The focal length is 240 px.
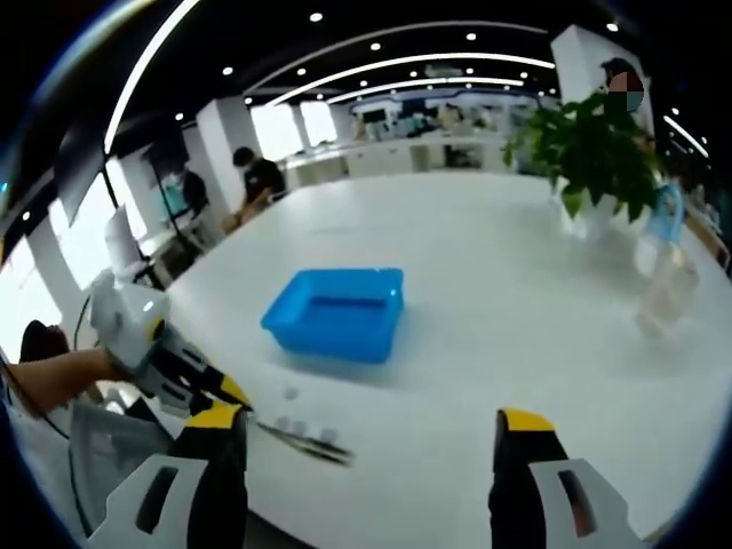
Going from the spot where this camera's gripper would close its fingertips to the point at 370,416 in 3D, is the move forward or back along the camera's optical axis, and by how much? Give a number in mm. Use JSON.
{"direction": "forward", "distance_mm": 103}

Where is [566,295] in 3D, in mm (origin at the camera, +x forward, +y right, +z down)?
(284, 306, 4)

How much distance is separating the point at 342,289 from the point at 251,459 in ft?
0.889

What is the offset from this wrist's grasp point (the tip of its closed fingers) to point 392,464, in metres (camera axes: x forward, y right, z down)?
(0.057, 0.018, 0.097)

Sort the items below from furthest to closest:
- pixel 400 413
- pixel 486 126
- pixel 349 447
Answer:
pixel 486 126 → pixel 400 413 → pixel 349 447

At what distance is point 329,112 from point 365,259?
20.803ft

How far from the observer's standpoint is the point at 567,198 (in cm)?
32.2

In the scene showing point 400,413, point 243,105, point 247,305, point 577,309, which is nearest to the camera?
point 400,413

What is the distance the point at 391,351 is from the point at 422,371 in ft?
0.154

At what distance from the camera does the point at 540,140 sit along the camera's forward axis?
338mm

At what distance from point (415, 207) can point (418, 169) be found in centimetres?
220.1

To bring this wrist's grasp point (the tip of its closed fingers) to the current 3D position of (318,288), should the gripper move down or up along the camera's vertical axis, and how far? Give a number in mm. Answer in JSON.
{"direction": "up", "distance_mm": 68}

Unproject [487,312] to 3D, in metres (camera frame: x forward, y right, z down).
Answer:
(0.301, 0.161, 0.027)

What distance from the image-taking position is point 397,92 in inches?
162.08

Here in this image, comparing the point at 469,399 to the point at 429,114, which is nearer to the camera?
the point at 469,399

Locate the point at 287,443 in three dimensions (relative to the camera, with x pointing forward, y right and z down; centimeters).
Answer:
(21.4, -8.6, 16.1)

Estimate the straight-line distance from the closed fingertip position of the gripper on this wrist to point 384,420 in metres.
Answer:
0.118

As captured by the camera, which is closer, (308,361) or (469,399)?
(469,399)

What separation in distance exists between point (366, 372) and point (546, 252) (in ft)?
1.309

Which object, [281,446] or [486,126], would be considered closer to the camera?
[281,446]

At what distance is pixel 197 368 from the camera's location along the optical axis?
202 millimetres

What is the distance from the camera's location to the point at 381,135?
13.726ft

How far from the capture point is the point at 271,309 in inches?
12.38

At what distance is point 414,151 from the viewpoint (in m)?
2.310

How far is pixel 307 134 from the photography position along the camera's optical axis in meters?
4.727

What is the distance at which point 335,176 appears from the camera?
3.361 m

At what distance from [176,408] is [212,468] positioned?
20.0 cm
